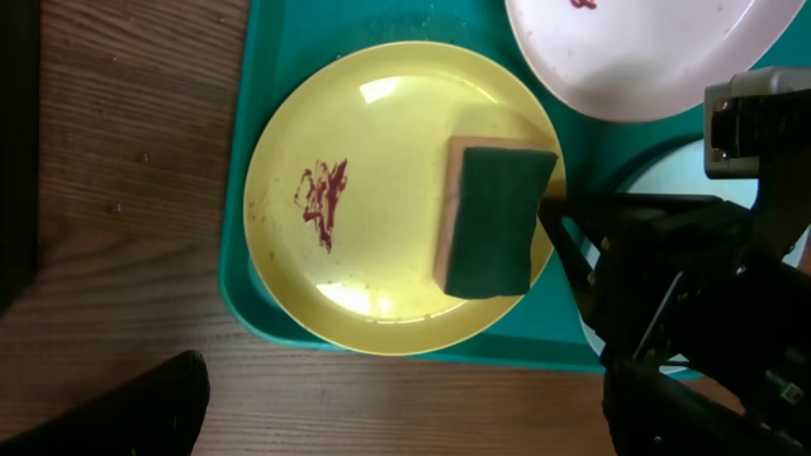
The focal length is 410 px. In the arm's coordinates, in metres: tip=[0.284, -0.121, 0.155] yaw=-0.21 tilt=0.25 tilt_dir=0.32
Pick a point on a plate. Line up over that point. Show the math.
Plate: pixel (345, 185)
Where the gripper would land: (346, 199)
Error right in the picture ≈ -0.001 m
Error up in the picture ≈ 0.009 m
Picture right, in the arm's axes = (cos(yaw), sin(yaw)) = (cos(-0.21), sin(-0.21)) = (0.978, -0.208)
Picture up, in the arm's axes = (-sin(yaw), cos(yaw)) = (0.208, 0.978)
Move = error right * picture right + error up * picture up = -0.001 * (0.978, -0.208) + 0.009 * (0.208, 0.978) = (0.001, 0.009) m
New position = tip + move = (0.284, -0.121) + (0.001, 0.009) = (0.285, -0.112) m
Length of the move = sqrt(0.001^2 + 0.009^2) = 0.009 m
Lined up to begin with (within 0.02 m)? 0.009 < 0.02, so yes
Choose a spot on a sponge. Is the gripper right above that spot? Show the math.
Sponge: pixel (499, 169)
Where the gripper would land: (346, 199)
Error right in the picture ≈ 0.080 m
Error up in the picture ≈ 0.022 m
Picture right, in the arm's axes = (cos(yaw), sin(yaw)) = (cos(-0.21), sin(-0.21)) = (0.978, -0.208)
Picture up, in the arm's axes = (-sin(yaw), cos(yaw)) = (0.208, 0.978)
Move = error right * picture right + error up * picture up = 0.080 * (0.978, -0.208) + 0.022 * (0.208, 0.978) = (0.083, 0.005) m
New position = tip + move = (0.284, -0.121) + (0.083, 0.005) = (0.367, -0.116) m
Length of the move = sqrt(0.083^2 + 0.005^2) = 0.083 m
Lined up (within 0.02 m)? 0.083 >= 0.02, so no
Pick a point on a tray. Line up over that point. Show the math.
Tray: pixel (306, 32)
Where the gripper would land: (346, 199)
Error right in the picture ≈ -0.018 m
Error up in the picture ≈ 0.090 m
Picture right, in the arm's axes = (cos(yaw), sin(yaw)) = (cos(-0.21), sin(-0.21)) = (0.978, -0.208)
Picture up, in the arm's axes = (-sin(yaw), cos(yaw)) = (0.208, 0.978)
Move = error right * picture right + error up * picture up = -0.018 * (0.978, -0.208) + 0.090 * (0.208, 0.978) = (0.001, 0.092) m
New position = tip + move = (0.284, -0.121) + (0.001, 0.092) = (0.285, -0.029) m
Length of the move = sqrt(0.001^2 + 0.092^2) = 0.092 m
Lined up to begin with (within 0.02 m)? 0.092 >= 0.02, so no
